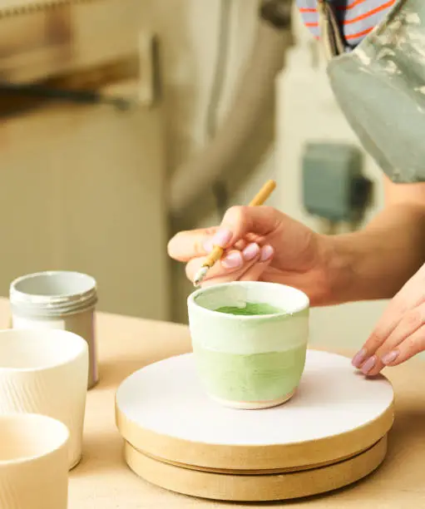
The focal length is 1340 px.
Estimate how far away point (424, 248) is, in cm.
132.2
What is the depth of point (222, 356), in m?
0.972
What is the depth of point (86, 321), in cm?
111.8
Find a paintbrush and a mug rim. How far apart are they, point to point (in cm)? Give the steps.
Paintbrush: at (219, 249), depth: about 110.7 cm
Mug rim: at (244, 316), depth: about 95.4 cm
Offset across the image: about 5.1 cm
Depth offset = 110.7 - 95.4 = 15.3 cm
Distance = sqrt(offset across the image^2 + depth offset^2) = sqrt(5.1^2 + 15.3^2) = 16.1 cm
